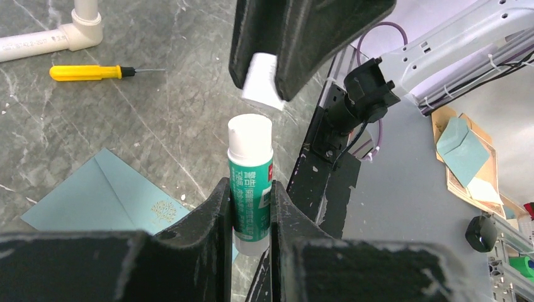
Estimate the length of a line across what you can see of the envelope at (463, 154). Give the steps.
Actual size ≈ 14.5 cm
Endpoints: (445, 128), (477, 172)
Size in pixels = √((477 - 445)² + (172 - 128)²) = 54 px
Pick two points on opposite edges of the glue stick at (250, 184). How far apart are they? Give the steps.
Actual size ≈ 1.8 cm
Endpoints: (230, 184), (271, 184)
Size in pixels = 271 - 230 = 41 px
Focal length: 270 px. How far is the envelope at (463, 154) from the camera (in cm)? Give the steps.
Distance from the camera = focal length × actual size / size in pixels = 270 × 14.5 / 54 = 72.5 cm
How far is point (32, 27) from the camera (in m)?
0.370
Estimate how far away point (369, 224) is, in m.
0.486
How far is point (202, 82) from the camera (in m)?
0.458
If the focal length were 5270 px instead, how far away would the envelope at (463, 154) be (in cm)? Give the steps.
Distance from the camera = focal length × actual size / size in pixels = 5270 × 14.5 / 54 = 1415.1 cm
